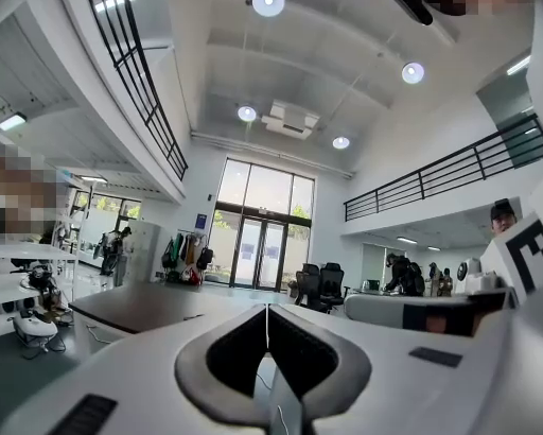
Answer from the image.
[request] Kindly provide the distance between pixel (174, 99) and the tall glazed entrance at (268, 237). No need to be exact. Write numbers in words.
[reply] Five hundred eight centimetres.
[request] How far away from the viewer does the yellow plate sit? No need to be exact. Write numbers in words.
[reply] Not in frame.
